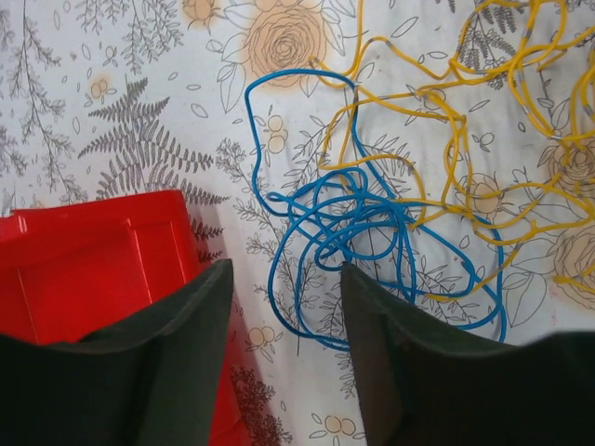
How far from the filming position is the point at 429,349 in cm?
6.0

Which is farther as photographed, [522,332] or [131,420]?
[522,332]

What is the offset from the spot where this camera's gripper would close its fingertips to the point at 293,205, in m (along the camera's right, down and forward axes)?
(0.003, -0.028, 0.035)

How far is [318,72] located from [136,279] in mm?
160

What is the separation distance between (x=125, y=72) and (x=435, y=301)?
0.697 feet

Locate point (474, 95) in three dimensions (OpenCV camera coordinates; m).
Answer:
(0.079, -0.056, 0.155)

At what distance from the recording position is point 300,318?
191 millimetres

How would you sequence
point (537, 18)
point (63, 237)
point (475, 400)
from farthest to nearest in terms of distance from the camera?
point (63, 237), point (537, 18), point (475, 400)

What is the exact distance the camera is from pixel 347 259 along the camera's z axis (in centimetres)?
18.0

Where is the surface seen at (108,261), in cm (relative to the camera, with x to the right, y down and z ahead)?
(-11.5, 2.2, 23.0)

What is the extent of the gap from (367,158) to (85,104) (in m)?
0.180

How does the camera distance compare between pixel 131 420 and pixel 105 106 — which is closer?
pixel 131 420

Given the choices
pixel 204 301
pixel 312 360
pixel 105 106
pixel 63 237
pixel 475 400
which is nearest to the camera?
pixel 475 400

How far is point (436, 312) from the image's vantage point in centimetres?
16.9

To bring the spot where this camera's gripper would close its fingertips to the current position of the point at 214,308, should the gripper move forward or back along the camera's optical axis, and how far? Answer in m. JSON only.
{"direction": "back", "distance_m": 0.038}

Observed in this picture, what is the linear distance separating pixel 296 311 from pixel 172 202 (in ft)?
0.275

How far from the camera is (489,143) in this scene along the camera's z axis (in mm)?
155

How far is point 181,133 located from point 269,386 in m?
0.151

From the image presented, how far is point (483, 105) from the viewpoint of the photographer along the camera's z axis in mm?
154

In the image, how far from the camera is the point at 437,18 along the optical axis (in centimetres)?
15.6

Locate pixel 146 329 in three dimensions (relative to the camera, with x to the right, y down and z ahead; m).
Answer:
(-0.031, 0.022, 0.077)

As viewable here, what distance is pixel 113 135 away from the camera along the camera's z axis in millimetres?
221

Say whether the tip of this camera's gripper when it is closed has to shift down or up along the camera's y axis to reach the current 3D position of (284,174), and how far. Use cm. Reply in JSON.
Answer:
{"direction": "up", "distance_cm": 4.5}

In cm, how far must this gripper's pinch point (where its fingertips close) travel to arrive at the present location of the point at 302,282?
4.2

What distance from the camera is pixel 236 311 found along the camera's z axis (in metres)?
0.205

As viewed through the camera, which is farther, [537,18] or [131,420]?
[537,18]

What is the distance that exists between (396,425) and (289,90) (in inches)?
6.10
